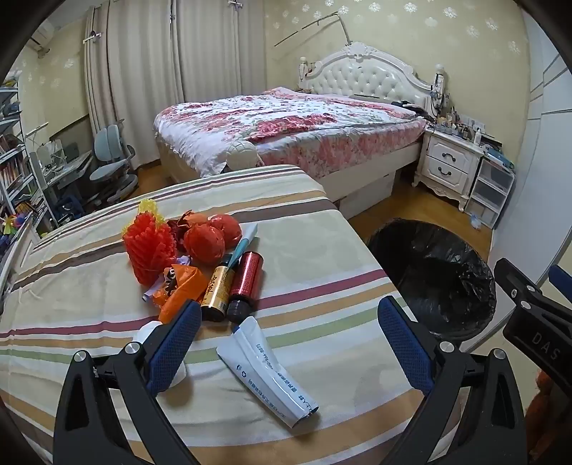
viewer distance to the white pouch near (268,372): 12.7 cm
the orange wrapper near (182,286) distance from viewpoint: 17.1 cm
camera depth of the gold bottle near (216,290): 18.5 cm
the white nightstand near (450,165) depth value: 132.1 cm
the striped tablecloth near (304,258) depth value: 24.5 cm
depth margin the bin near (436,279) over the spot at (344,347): 21.9 cm
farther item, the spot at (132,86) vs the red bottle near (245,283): The spot at (132,86)
